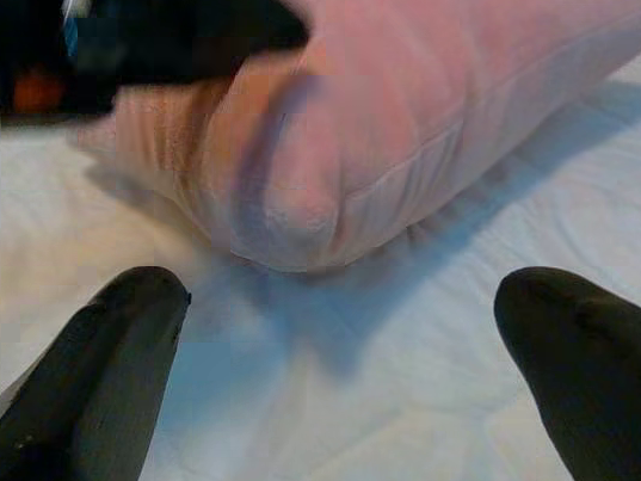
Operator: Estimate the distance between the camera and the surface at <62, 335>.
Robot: 7.0 centimetres
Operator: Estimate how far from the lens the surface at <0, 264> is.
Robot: 30.3 centimetres
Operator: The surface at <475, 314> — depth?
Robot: 25.9 centimetres
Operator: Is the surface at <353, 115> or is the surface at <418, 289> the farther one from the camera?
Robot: The surface at <418, 289>
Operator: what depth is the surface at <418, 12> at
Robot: 23.2 centimetres
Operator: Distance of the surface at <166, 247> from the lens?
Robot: 30.4 centimetres
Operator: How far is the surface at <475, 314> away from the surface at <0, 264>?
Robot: 29.0 centimetres
